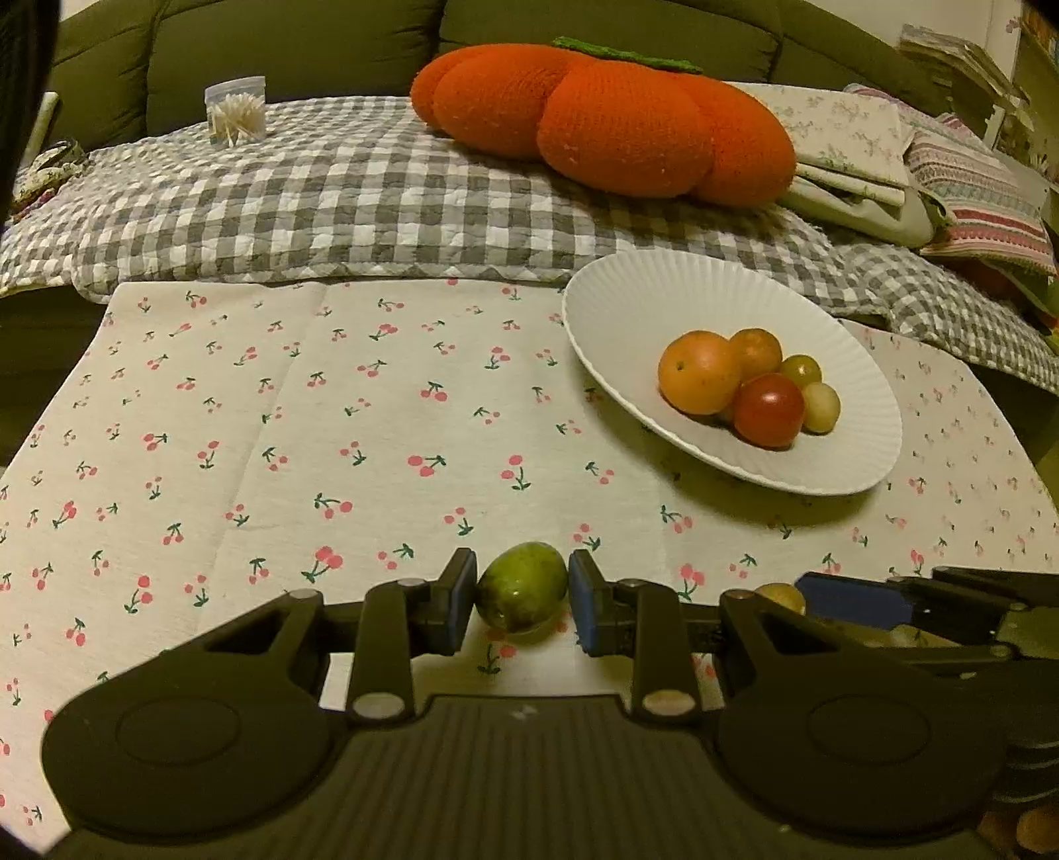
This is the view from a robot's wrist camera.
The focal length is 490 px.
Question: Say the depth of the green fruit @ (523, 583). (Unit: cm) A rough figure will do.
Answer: 14 centimetres.

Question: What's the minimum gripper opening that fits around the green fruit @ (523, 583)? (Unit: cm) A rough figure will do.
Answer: 3 centimetres or so.

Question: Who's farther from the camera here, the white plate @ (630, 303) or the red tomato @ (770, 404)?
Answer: I'd go with the white plate.

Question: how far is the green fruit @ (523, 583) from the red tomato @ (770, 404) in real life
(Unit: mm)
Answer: Roughly 153 millimetres.

